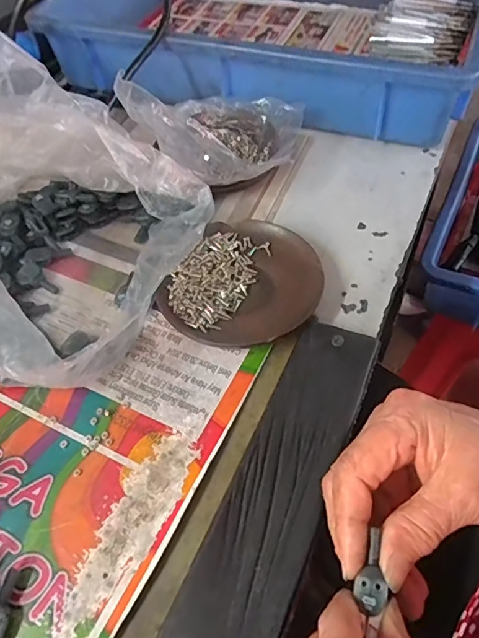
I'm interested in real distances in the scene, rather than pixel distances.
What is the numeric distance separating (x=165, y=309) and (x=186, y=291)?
0.066 ft

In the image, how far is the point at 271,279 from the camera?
34.6cm

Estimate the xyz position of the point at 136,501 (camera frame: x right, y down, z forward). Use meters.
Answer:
(-0.057, 0.100, 0.264)

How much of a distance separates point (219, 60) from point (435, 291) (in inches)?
11.74

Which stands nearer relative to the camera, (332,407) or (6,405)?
(332,407)

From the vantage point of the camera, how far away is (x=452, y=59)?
0.493 m

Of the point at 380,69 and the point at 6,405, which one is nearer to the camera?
the point at 6,405

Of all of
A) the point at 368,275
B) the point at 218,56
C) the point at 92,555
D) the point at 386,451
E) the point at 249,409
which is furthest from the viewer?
the point at 218,56

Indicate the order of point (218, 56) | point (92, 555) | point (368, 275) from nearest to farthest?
point (92, 555) < point (368, 275) < point (218, 56)

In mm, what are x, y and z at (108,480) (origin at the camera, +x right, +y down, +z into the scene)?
(-75, 93, 274)

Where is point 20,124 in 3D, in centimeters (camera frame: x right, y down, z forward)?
(-14.2, -12.6, 31.0)

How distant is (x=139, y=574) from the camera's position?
24.2cm

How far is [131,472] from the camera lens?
27.4 centimetres

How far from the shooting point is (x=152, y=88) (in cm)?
47.5

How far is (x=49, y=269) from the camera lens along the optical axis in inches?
14.80

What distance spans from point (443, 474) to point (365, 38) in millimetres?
510

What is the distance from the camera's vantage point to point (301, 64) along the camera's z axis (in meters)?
0.397

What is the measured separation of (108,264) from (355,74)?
251 millimetres

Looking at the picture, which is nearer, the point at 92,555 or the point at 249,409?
the point at 92,555

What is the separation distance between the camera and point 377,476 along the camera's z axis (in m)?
0.215

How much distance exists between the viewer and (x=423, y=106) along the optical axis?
0.387 meters

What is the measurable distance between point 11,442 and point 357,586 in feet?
0.702

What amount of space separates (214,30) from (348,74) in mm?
283
